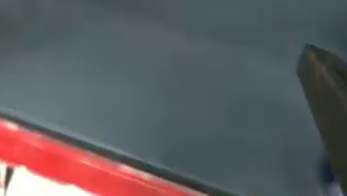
1. the depth at the spot at pixel (206,92)?
35.5 cm.
2. How far is the spot at pixel (229,148) from where the picture was taken?
33.1 cm.
3. How far into the scene is the spot at pixel (257,158), counting from the camera?
33.0 cm.
